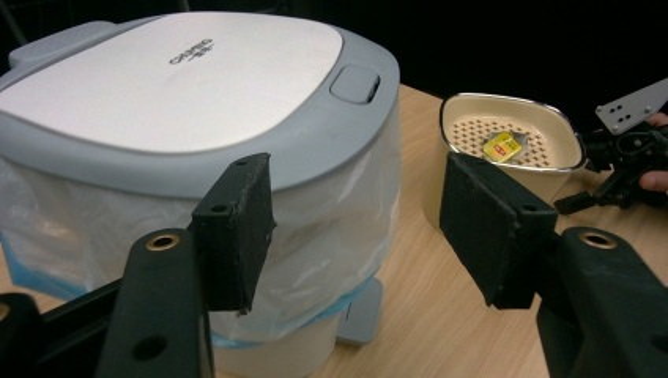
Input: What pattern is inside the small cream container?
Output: It has a grid of small dark holes or dots.
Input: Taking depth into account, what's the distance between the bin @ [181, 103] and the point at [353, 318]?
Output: 23.8 centimeters.
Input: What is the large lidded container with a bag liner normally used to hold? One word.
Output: Trash
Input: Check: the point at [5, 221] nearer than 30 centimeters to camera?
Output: Yes.
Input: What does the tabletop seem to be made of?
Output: Light-coloured wood
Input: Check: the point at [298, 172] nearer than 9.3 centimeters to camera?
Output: No.
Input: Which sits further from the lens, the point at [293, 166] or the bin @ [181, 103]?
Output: The bin @ [181, 103].
